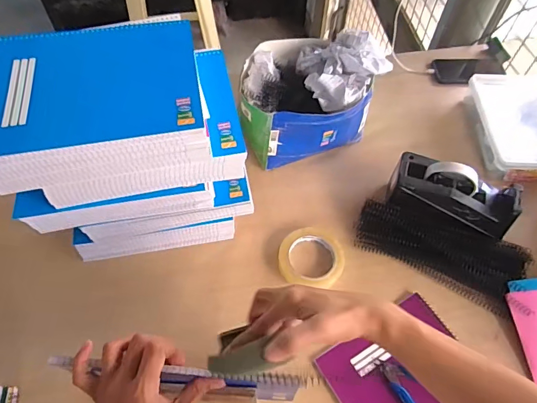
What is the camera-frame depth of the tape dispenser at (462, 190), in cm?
66.6
